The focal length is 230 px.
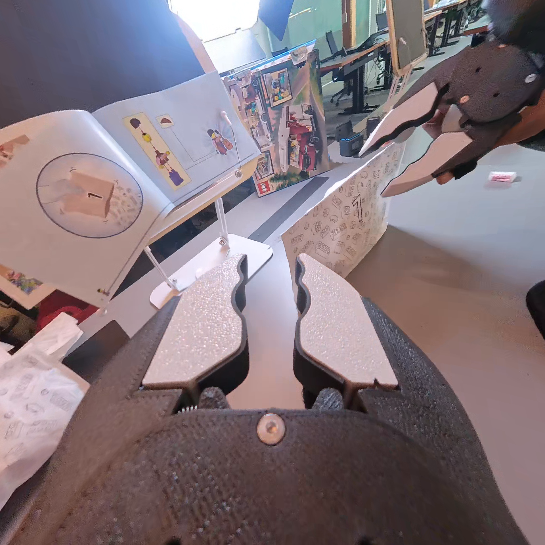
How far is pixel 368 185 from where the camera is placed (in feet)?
1.01

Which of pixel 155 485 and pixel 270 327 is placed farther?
pixel 270 327

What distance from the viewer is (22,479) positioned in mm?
248

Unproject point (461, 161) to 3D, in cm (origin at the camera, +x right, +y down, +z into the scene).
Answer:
(18.5, -10.9, 22.5)

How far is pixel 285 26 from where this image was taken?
528mm

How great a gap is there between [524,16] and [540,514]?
33.1 centimetres

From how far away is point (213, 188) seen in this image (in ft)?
1.09

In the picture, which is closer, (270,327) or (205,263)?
(270,327)

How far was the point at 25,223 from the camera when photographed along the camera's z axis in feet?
0.68

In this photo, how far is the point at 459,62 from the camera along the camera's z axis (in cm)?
21.5

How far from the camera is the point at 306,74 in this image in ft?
1.67

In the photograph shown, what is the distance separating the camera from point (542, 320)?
242 mm

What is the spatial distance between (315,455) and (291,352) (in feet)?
0.87

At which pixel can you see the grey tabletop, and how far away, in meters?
(442, 295), 0.305 meters

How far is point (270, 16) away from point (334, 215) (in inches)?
22.85

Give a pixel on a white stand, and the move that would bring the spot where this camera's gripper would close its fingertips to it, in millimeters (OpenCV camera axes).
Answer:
[257, 253], offset (-31, -29, 321)

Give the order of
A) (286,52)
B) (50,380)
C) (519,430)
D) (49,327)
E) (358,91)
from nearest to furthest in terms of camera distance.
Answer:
(519,430), (50,380), (49,327), (286,52), (358,91)

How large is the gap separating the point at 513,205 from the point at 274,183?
0.49 m

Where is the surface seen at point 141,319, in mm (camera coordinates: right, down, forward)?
(-239, 86, 418)
